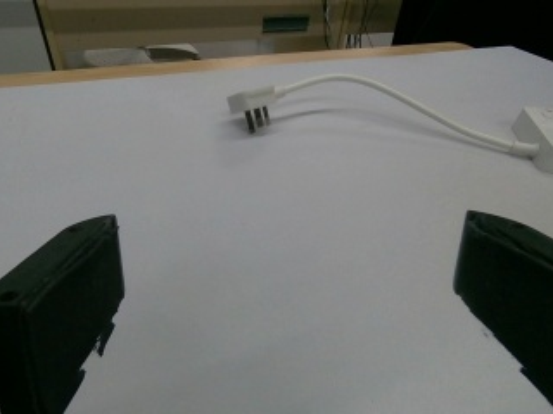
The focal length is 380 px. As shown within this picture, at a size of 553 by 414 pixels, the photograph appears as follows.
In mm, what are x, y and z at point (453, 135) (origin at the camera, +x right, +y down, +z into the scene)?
(173, -71, 382)

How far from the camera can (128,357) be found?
16.9cm

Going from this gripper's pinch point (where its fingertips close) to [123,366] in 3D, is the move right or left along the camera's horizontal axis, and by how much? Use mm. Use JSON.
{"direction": "left", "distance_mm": 71}

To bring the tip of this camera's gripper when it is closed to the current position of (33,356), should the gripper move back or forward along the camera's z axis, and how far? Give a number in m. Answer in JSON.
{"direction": "back", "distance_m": 0.056}

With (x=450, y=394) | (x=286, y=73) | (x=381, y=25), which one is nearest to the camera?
(x=450, y=394)

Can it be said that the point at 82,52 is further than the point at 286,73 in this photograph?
Yes

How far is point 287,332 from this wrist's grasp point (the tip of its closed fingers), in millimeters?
94

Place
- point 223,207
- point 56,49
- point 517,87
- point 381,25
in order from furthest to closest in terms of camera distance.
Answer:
point 381,25, point 56,49, point 517,87, point 223,207

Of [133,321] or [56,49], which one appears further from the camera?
[56,49]

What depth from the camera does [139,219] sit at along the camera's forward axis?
24.1 cm

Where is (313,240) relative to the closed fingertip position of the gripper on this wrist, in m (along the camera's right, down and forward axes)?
(0.022, 0.014, 0.130)

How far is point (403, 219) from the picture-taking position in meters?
0.270

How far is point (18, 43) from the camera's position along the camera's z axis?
111.4 cm

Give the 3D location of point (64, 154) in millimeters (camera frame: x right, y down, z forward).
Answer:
(-170, -42, 288)

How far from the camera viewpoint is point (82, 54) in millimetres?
1260

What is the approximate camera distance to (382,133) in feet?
1.210

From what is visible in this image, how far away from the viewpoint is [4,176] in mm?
259

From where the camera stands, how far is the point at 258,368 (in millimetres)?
174

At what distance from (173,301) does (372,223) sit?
0.143 metres

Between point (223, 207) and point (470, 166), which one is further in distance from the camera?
point (470, 166)

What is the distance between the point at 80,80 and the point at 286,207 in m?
0.317

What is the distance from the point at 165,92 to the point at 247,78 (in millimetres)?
104

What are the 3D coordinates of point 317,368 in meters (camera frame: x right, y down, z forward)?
(0.019, 0.076, 0.177)

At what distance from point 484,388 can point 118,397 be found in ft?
0.544

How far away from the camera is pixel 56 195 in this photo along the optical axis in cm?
24.9

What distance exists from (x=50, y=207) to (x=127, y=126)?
11.8 cm

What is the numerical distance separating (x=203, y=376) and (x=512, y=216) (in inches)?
9.83
